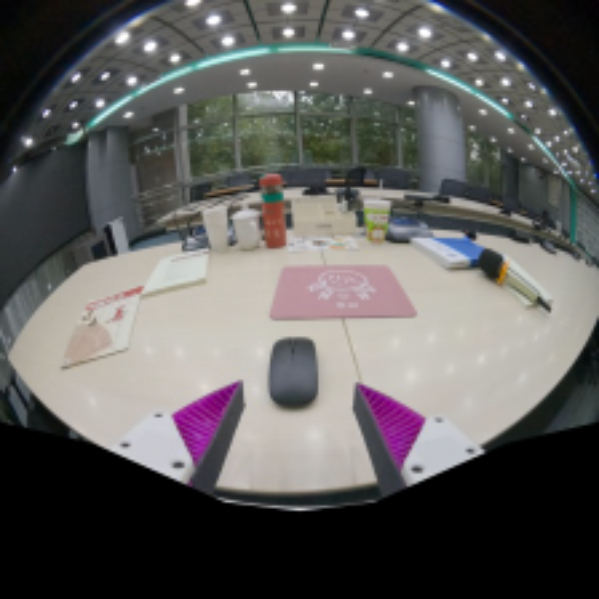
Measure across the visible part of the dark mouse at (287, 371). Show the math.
True size ≈ 5.3 cm
Opposite edges: (271, 371), (316, 371)
Size in pixels = 316 − 271 = 45 px
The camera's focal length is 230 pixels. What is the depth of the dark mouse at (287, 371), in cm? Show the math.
Depth = focal length × true size / size in pixels = 230 × 5.3 / 45 = 27.1 cm
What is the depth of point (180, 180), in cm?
425.9
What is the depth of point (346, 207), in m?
0.779
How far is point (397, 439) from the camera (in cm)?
8.9
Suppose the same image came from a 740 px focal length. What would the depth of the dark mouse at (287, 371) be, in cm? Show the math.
Depth = focal length × true size / size in pixels = 740 × 5.3 / 45 = 87.2 cm
